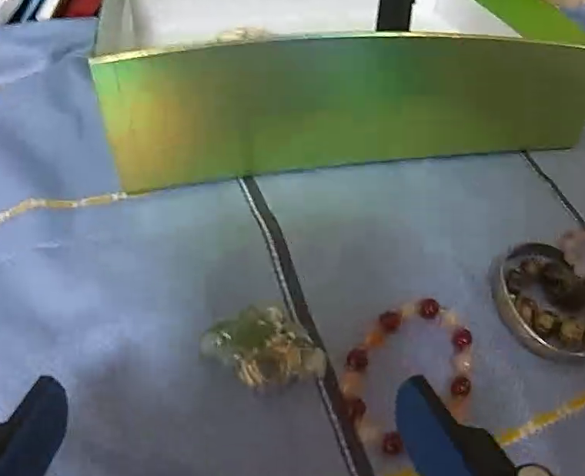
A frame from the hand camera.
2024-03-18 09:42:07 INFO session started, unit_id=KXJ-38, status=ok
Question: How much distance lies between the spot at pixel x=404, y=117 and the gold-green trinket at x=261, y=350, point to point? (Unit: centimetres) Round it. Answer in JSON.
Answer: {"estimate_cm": 13}

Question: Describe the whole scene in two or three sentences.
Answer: Several pieces of beaded jewellery lie on a blue cloth marked with dark and yellow lines. Behind them is an open box with a shiny green outside and a white inside. Two dark gripper fingers reach in from the bottom of the view.

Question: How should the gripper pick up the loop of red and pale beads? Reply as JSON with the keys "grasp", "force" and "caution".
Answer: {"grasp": "pinch one side of the loop across the beads", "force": "gentle", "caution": "lift slowly so the beads do not slip or the string does not get strained"}

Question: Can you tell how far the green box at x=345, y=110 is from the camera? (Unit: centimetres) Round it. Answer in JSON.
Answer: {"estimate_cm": 21}

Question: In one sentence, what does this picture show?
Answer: It shows a gripper's view of bead jewellery laid out on a blue cloth in front of a shiny green open box.

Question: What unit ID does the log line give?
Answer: KXJ-38

